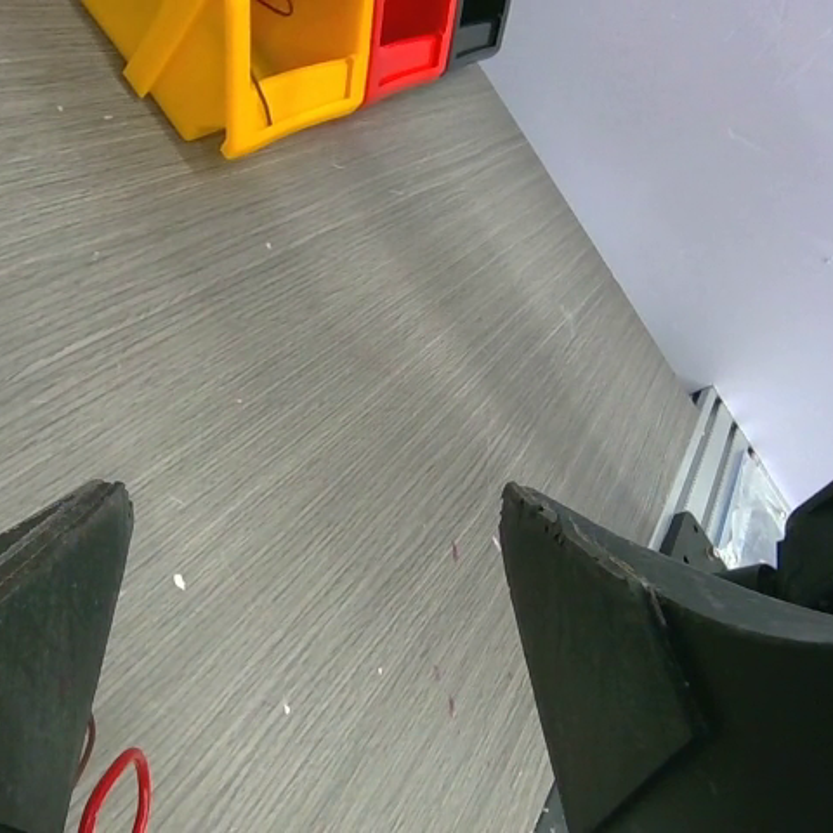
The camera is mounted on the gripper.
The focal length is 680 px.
* **left or right the yellow bin seen at column 221, row 47:** left
* **end effector lateral offset to the red bin seen at column 410, row 35:** 0.060 m to the right
* **measured depth of the yellow bin seen at column 221, row 47:** 0.272 m
